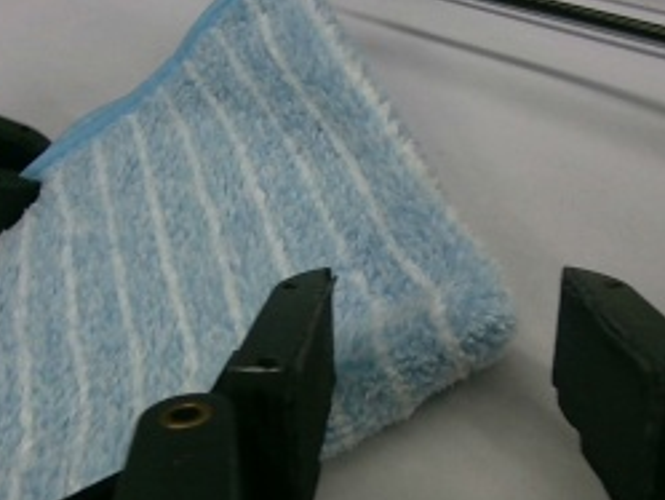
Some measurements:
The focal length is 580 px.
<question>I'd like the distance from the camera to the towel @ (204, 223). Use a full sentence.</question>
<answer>The depth of the towel @ (204, 223) is 172 millimetres.</answer>
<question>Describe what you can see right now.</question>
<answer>A striped, fluffy towel lies on a pale surface, with the dark fingers of my gripper around one corner and another dark object touching it at the left edge.</answer>
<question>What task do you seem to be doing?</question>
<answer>I seem to be handling a towel, perhaps to fold or pick it up.</answer>
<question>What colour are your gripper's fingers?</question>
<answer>They are black or very dark.</answer>
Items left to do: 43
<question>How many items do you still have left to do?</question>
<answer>43 items.</answer>
